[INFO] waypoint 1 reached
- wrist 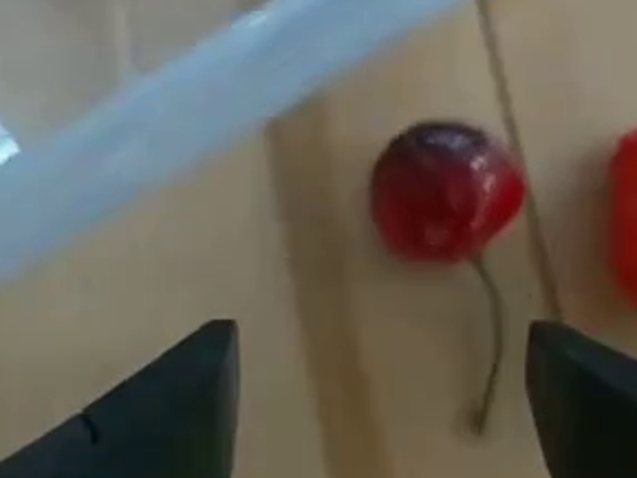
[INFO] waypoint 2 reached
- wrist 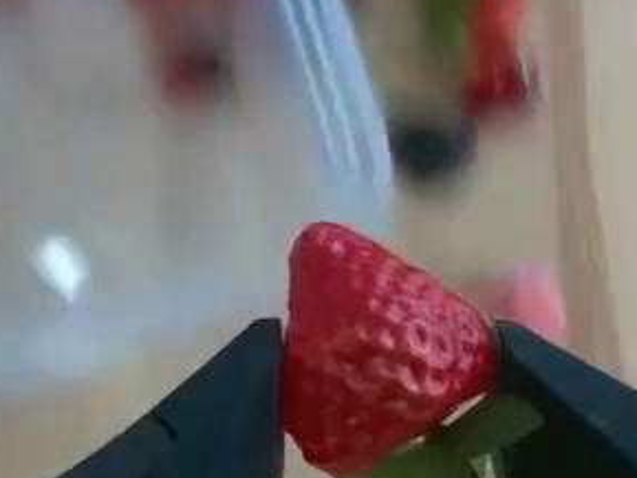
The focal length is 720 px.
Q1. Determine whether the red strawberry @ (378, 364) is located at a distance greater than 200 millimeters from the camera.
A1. Nope.

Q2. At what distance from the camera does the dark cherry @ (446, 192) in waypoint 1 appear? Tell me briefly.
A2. Somewhere near 119 millimeters.

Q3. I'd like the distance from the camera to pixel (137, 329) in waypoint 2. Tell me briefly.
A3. 208 millimeters.

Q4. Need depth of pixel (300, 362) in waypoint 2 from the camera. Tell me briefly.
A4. 95 millimeters from the camera.

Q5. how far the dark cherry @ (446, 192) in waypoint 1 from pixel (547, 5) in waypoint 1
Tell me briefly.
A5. ~48 millimeters

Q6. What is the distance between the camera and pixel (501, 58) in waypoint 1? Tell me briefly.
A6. Estimated at 136 millimeters.

